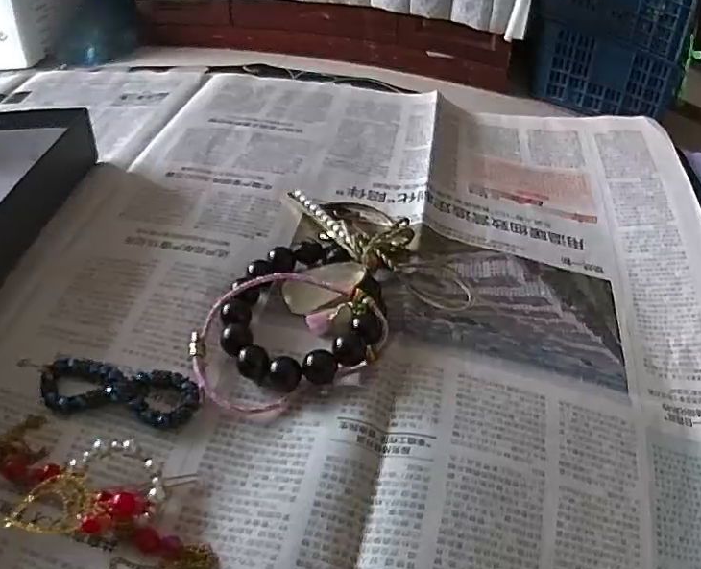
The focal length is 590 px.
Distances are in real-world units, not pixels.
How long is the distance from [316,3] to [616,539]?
165.4 cm

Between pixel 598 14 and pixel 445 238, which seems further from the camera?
pixel 598 14

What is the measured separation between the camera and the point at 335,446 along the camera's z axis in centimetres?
22.3

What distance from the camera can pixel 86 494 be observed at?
19.2cm

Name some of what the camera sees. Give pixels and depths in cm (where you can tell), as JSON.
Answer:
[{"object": "blue crate", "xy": [613, 30], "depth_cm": 144.8}, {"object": "dark bead bracelet", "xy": [296, 326]}]

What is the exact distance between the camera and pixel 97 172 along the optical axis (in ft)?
1.19

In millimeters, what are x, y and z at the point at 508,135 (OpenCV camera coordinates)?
(125, -119, 443)

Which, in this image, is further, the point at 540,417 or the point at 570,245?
the point at 570,245

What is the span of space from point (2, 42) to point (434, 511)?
6.364 feet

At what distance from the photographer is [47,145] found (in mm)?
365

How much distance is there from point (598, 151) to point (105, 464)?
39.5cm

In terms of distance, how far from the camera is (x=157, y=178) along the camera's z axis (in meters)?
0.35

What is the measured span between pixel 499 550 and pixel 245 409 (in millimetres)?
115

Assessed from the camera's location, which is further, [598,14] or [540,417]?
[598,14]

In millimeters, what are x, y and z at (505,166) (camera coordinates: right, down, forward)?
(112, -87, 409)

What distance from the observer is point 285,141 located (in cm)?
39.9

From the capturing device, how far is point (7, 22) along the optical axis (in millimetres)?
1493

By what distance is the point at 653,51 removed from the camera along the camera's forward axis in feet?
4.74
